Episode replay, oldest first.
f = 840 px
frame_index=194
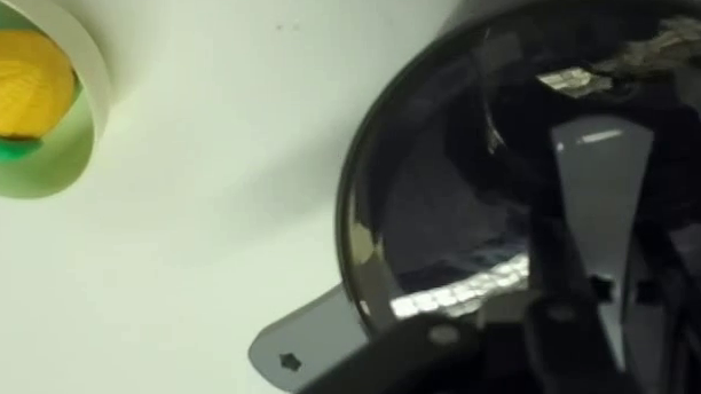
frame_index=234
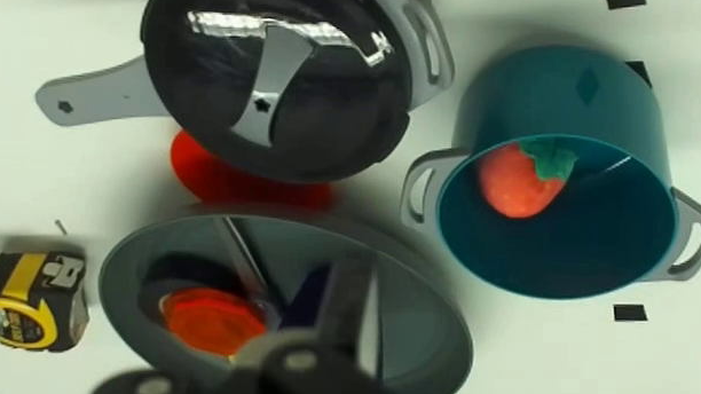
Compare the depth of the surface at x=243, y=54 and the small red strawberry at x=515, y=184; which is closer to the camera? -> surface at x=243, y=54
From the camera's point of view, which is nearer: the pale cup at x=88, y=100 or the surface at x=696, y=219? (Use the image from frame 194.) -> surface at x=696, y=219
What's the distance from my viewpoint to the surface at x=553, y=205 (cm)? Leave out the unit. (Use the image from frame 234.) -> 45.7
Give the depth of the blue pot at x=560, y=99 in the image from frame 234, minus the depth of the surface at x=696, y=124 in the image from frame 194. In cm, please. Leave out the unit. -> 20.8
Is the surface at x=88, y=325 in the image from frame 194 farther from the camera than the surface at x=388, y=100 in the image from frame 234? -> Yes
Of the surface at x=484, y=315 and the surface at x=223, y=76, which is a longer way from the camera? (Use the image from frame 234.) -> surface at x=484, y=315
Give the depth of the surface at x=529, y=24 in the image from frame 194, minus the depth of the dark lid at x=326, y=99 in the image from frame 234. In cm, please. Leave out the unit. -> -18.1
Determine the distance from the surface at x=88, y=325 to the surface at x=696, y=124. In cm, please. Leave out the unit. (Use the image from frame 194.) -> 31.4
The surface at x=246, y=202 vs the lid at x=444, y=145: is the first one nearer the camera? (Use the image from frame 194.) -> No
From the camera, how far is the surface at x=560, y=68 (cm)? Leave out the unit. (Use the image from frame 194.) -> 16.9
